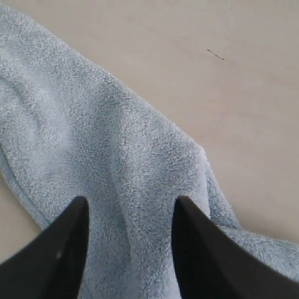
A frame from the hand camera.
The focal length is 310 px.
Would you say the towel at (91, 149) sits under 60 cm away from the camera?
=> Yes
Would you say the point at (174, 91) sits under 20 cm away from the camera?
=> No
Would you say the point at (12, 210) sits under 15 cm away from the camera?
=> No
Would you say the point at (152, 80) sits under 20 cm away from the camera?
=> No
